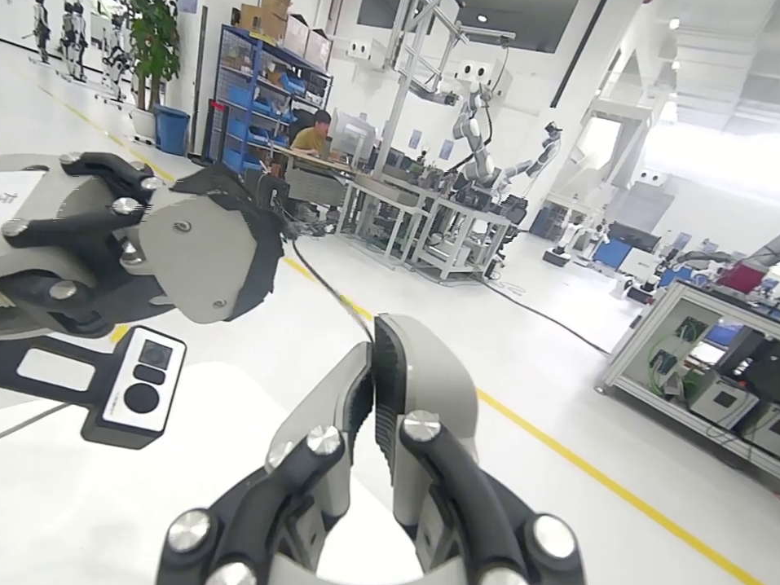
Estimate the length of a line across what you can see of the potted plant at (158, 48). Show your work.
Actual span ≈ 55.0 cm
Edge pixels: (131, 51), (179, 47)
Apparent span = sqrt((179 - 131)^2 + (51 - 47)^2) = 48 px
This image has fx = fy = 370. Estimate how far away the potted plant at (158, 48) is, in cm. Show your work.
Depth = focal length * actual span / apparent span = 370 * 55.0 / 48 = 424.0 cm
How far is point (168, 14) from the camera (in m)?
4.22
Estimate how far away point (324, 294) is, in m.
2.73
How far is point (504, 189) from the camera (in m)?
4.03
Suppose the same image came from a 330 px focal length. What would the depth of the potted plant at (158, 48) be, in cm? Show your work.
Depth = focal length * actual span / apparent span = 330 * 55.0 / 48 = 378.1 cm
